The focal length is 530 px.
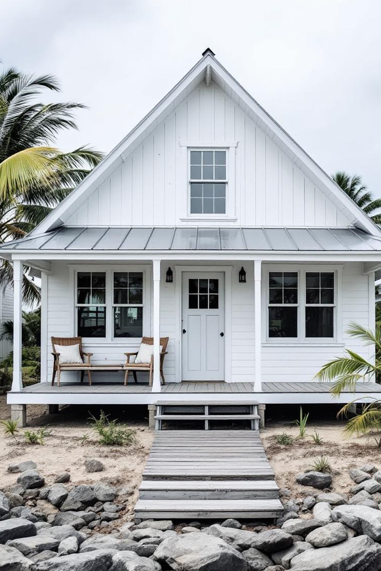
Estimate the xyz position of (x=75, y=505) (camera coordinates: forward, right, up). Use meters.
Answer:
(6.15, -1.32, -2.51)

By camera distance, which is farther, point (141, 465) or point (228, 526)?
point (141, 465)

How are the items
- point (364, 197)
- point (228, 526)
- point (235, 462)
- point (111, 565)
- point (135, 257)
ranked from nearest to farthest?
point (111, 565) → point (228, 526) → point (235, 462) → point (135, 257) → point (364, 197)

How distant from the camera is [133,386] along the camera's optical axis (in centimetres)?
1008

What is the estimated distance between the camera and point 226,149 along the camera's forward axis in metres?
10.8

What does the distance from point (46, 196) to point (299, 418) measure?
29.2 feet

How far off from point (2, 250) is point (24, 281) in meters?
8.37

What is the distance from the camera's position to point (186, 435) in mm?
8153

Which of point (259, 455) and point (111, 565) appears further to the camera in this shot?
point (259, 455)

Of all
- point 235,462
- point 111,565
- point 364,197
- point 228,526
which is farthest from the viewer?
point 364,197

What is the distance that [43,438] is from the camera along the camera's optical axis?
27.8ft

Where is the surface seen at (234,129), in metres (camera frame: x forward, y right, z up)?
(10.75, 0.89, 3.17)

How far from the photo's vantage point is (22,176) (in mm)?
10270

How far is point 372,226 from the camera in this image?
10.3m

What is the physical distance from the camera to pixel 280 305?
10655 millimetres

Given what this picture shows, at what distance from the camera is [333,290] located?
10.7 metres

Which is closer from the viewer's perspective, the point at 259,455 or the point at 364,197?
the point at 259,455

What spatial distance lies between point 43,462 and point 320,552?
13.4 feet

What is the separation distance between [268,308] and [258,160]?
299 centimetres

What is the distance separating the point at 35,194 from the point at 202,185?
5.61 metres

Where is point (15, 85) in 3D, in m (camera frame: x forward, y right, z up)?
(13.68, -4.51, 5.16)

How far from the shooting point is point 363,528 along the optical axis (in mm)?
5361

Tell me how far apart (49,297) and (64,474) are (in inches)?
187
